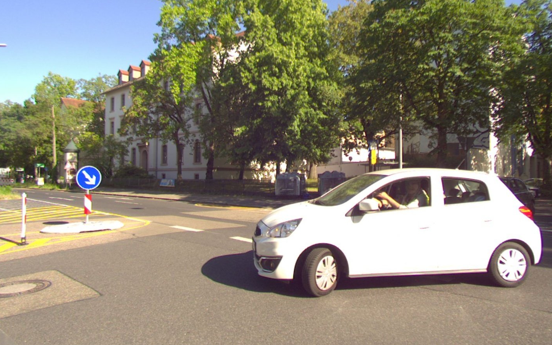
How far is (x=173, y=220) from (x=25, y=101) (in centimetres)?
5310

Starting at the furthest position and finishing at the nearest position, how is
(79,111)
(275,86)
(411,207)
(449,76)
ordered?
1. (79,111)
2. (275,86)
3. (449,76)
4. (411,207)

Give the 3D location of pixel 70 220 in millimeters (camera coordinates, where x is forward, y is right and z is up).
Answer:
(11244, -5874, -1337)

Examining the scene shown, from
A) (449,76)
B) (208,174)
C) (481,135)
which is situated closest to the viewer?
(449,76)

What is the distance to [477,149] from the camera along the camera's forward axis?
3554cm

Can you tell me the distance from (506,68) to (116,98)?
53.2m

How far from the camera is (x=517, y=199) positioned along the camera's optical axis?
4.84 m

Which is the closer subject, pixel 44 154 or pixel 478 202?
pixel 478 202

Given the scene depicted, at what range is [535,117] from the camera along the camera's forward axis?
2953 cm

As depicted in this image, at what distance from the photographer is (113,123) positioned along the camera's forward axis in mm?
57167

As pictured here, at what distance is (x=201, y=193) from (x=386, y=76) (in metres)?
18.1

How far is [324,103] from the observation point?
2772cm

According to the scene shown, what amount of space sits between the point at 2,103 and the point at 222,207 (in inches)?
3016

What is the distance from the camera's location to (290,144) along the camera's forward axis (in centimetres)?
2617

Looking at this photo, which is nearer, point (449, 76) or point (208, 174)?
point (449, 76)

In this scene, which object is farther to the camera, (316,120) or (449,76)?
(316,120)

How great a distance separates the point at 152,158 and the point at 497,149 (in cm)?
3896

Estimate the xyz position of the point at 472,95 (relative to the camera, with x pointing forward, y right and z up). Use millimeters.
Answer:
(18242, 9350, 3573)

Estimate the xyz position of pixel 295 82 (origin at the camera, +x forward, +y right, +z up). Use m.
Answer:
(26.97, 1.39, 6.08)

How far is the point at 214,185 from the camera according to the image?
33507 millimetres

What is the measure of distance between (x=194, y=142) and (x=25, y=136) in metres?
26.7

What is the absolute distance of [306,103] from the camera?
2599 centimetres

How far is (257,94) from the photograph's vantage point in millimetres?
25071
